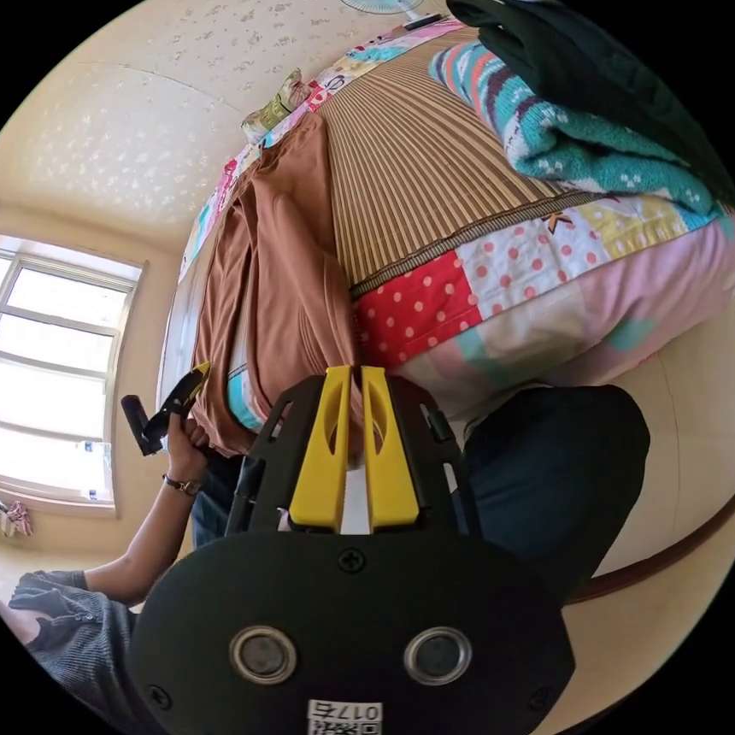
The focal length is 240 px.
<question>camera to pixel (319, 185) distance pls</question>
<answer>28.5 cm</answer>
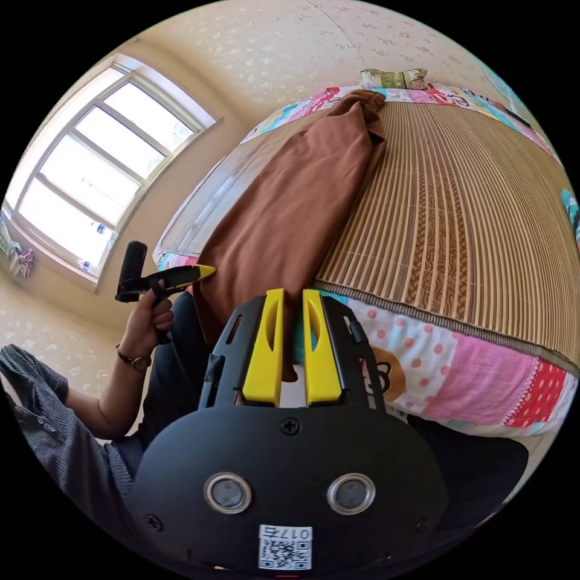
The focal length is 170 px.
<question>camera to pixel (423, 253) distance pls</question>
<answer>11.9 cm</answer>
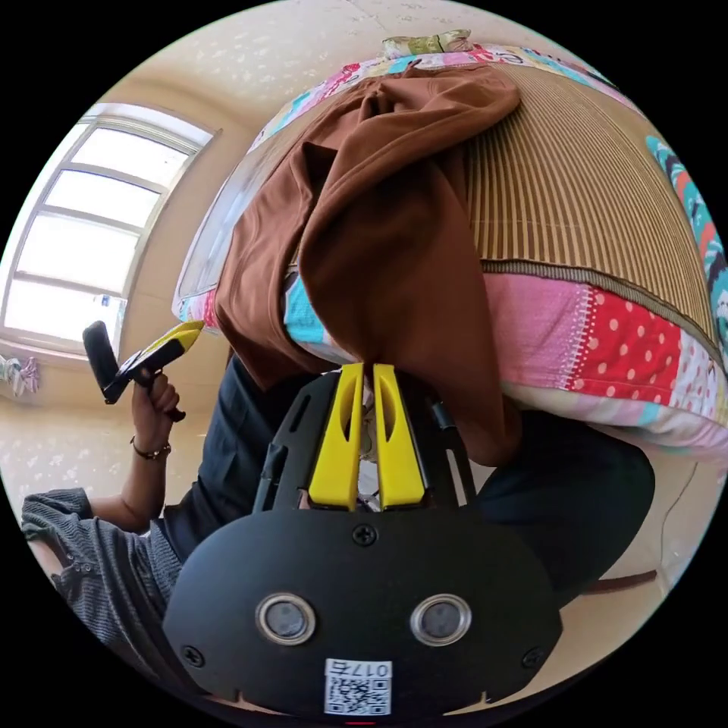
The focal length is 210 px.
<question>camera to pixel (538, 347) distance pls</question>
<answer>10.5 cm</answer>
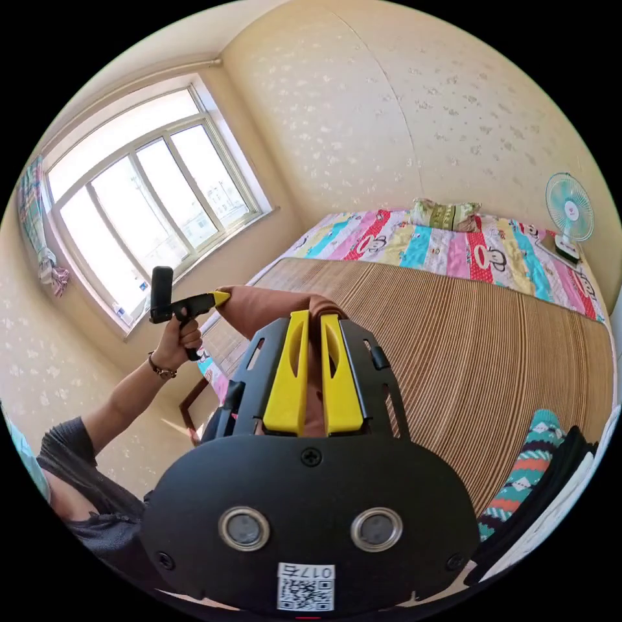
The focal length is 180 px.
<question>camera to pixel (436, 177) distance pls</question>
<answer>75.2 cm</answer>
